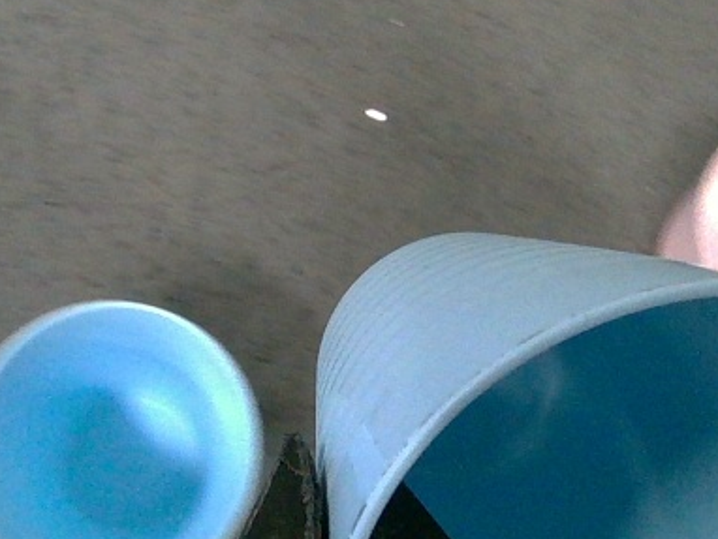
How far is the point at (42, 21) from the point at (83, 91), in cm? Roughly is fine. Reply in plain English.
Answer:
4 centimetres or so.
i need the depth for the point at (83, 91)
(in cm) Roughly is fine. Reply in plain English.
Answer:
31 centimetres, roughly.
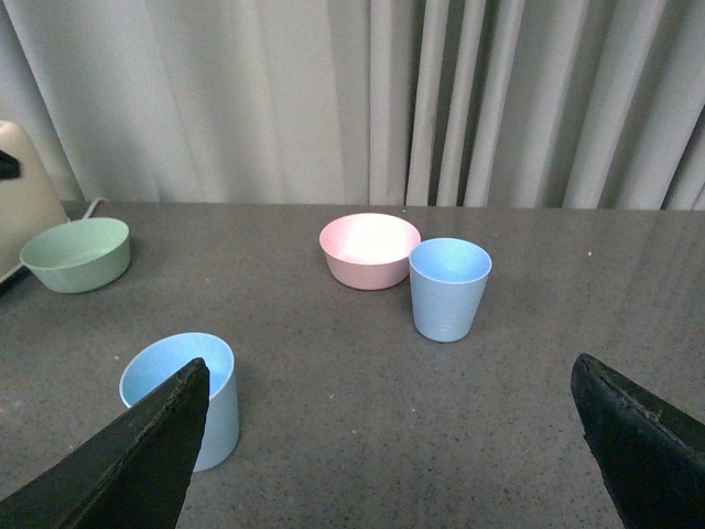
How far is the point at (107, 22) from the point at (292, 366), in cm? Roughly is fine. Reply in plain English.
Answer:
53 centimetres or so.
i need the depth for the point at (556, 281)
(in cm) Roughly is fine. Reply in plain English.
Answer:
53 centimetres, roughly.
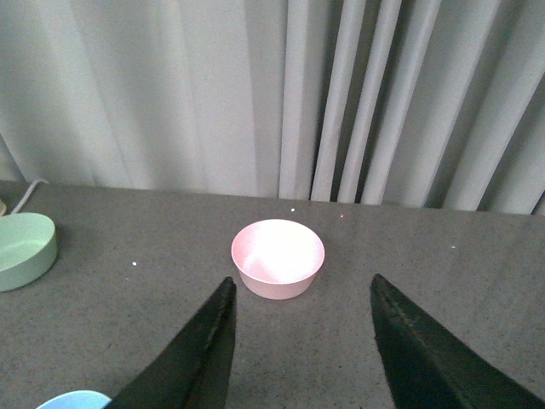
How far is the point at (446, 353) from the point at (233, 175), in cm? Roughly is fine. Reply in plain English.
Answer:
55 centimetres or so.
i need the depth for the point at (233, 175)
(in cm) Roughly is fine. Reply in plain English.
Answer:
61 centimetres, roughly.
